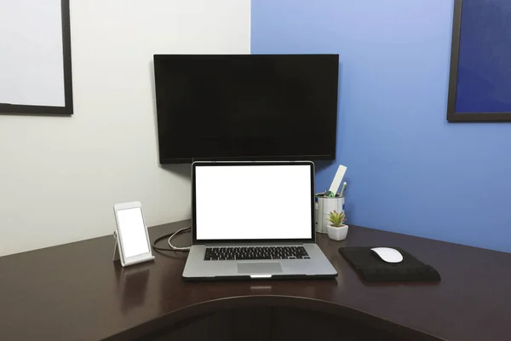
Depth check: which is nearer the camera, the pen holder or the phone stand at (118, 256)?
the phone stand
Can you tell if the smartphone is more than 3 metres away from the camera? (yes/no)
no
From the camera, how far is the laptop keyboard?
1.46 metres
From the camera, how far is the black monitor?
1.74 metres
Give me the depth of the laptop.
1.55 metres
What's the distance from my viewpoint to the surface at (452, 122)?
1.58 metres
what is distance of the surface at (333, 134) to the camera
1.78 metres
